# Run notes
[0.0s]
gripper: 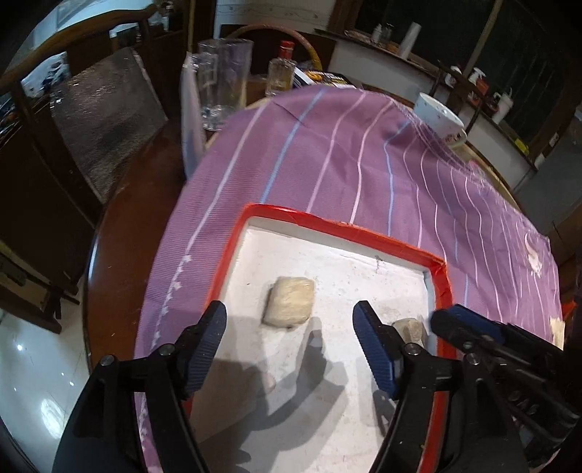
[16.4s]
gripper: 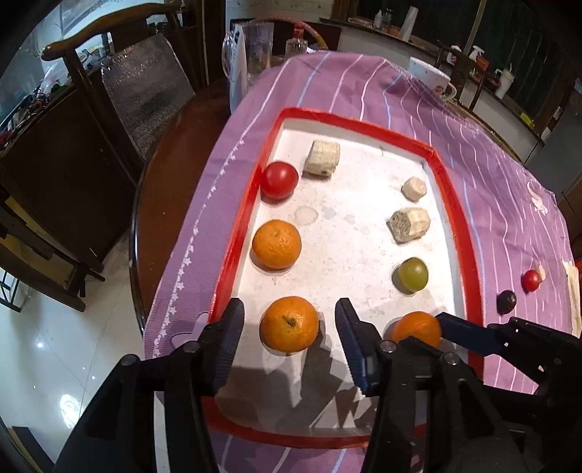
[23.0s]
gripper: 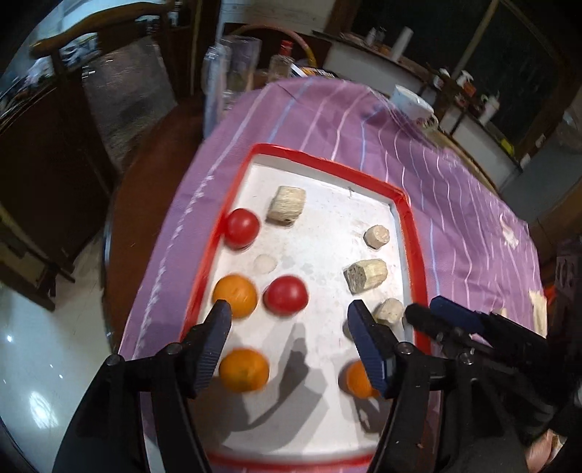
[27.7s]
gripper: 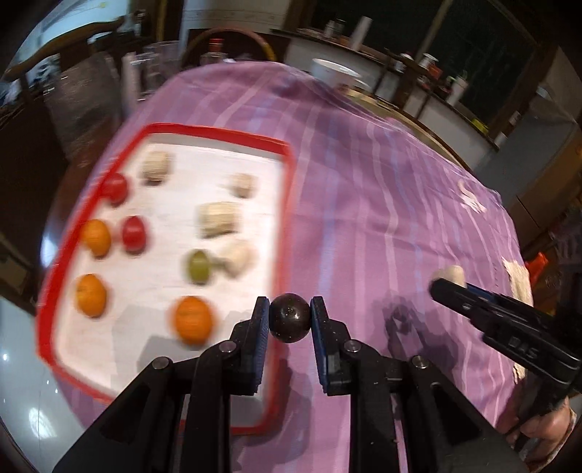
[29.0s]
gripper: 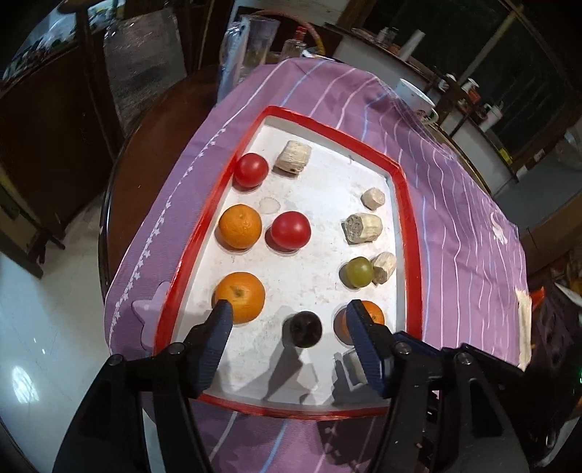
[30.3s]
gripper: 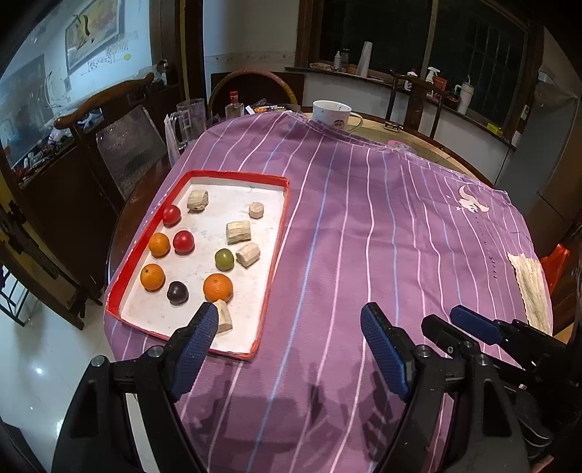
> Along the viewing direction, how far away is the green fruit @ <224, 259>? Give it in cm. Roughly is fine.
28
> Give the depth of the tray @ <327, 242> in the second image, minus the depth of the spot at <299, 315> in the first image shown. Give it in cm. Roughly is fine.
4
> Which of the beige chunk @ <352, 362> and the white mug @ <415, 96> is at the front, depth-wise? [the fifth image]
beige chunk
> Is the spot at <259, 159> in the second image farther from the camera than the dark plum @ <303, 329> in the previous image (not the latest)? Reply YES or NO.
YES.
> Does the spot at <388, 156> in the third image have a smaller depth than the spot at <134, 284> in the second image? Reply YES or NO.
NO.
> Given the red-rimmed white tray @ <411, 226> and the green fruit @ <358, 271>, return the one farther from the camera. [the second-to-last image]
red-rimmed white tray
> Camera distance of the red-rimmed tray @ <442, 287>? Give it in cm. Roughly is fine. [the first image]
18
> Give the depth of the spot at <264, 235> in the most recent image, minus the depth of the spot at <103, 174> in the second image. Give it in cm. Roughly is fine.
-35
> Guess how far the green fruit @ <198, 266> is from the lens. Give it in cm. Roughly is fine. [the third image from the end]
16
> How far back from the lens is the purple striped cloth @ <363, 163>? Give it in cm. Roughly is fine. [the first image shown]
24
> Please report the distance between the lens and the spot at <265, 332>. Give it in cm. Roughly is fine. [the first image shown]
16
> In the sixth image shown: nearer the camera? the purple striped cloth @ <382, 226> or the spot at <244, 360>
spot at <244, 360>
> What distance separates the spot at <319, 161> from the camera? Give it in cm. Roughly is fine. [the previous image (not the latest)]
26
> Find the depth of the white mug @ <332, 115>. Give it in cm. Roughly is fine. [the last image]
48
